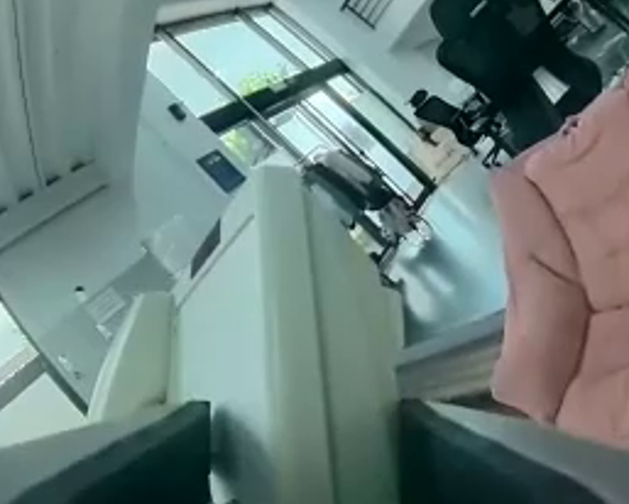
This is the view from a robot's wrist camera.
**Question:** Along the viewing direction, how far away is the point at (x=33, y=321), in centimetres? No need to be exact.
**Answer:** 221 centimetres.

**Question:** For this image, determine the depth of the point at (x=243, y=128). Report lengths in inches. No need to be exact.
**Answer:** 169 inches.

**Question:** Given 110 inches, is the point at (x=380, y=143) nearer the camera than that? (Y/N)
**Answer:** N.

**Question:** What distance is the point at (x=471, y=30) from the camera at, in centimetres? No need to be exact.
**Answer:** 130 centimetres.

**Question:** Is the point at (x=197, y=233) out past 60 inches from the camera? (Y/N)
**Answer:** Y.

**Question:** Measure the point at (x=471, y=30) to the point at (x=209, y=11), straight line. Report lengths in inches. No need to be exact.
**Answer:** 207 inches.

